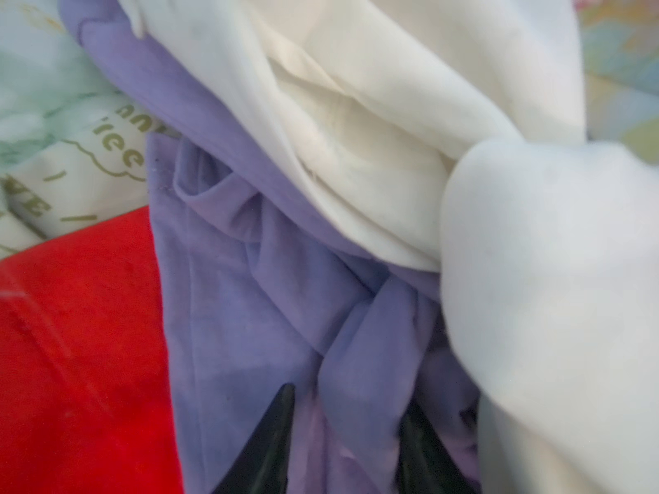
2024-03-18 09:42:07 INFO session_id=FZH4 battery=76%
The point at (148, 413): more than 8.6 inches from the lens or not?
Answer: No
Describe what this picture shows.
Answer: A close-up view shows the dark tips of a gripper at a bunched lavender cloth, with white fabric draped over it, a red cloth to the left and a patterned surface underneath.
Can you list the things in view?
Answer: There are white, lavender and red cloths, a patterned surface with printed lettering, and the dark tips of a gripper.
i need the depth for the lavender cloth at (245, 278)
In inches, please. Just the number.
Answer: 4.2
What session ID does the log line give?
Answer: The session ID is FZH4.
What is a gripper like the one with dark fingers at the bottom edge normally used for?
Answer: It is normally used for grasping and moving objects.
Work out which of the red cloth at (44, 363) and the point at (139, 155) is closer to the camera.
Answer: red cloth at (44, 363)
